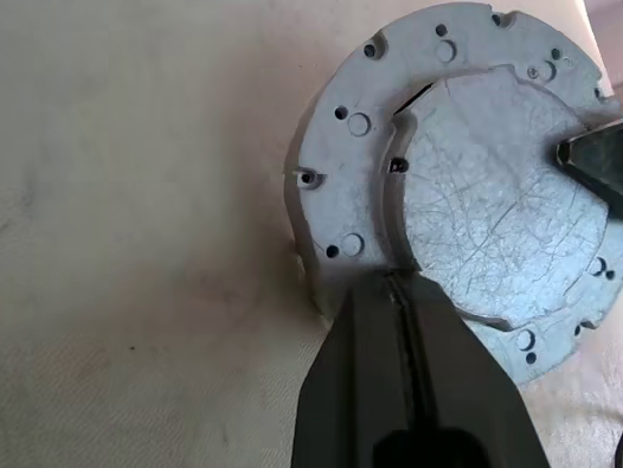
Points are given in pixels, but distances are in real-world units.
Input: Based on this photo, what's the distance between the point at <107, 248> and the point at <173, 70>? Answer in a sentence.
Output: Taking depth into account, the point at <107, 248> and the point at <173, 70> are 5.0 centimetres apart.
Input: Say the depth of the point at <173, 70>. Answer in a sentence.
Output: The camera sees the point at <173, 70> at a depth of 12.2 centimetres.
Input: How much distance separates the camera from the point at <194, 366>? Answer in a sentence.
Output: The image puts the point at <194, 366> at a depth of 10.6 centimetres.
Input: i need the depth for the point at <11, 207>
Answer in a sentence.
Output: The image puts the point at <11, 207> at a depth of 9.3 centimetres.
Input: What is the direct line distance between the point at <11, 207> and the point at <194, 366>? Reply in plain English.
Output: Straight-line distance, the point at <11, 207> to the point at <194, 366>: 4.9 centimetres.
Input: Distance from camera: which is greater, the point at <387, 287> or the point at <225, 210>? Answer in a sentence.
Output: Measured from the camera, the farther of the point at <387, 287> and the point at <225, 210> is the point at <225, 210>.
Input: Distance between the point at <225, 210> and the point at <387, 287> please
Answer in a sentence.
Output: The Euclidean distance from the point at <225, 210> to the point at <387, 287> measures 5.3 centimetres.
